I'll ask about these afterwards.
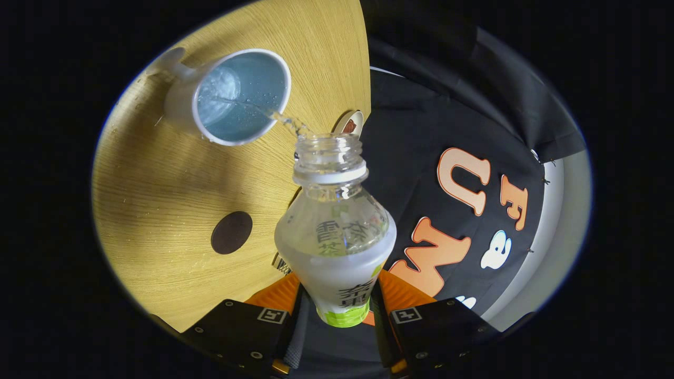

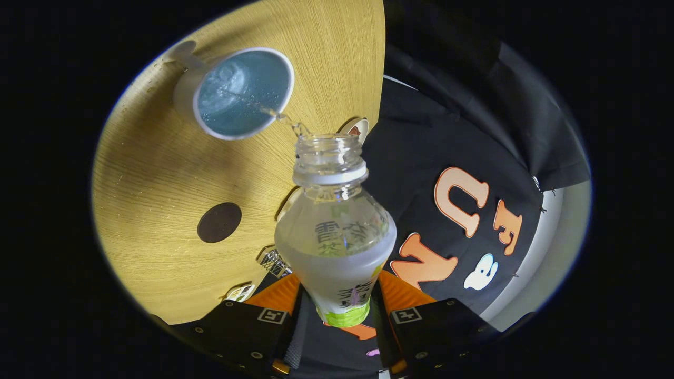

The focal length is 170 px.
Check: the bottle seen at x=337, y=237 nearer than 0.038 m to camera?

no

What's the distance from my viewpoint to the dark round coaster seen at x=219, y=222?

Depth: 0.306 m.

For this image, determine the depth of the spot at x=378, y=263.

Roughly 0.075 m from the viewpoint.

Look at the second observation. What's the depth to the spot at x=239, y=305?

Its depth is about 0.065 m.

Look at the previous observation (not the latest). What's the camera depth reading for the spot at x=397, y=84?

Estimated at 0.764 m.

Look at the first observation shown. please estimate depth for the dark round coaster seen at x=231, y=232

Looks like 0.312 m.

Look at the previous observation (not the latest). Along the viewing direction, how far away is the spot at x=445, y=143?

It's 0.694 m away.

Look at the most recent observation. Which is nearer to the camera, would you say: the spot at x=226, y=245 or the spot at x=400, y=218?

Pretty sure it's the spot at x=226, y=245.

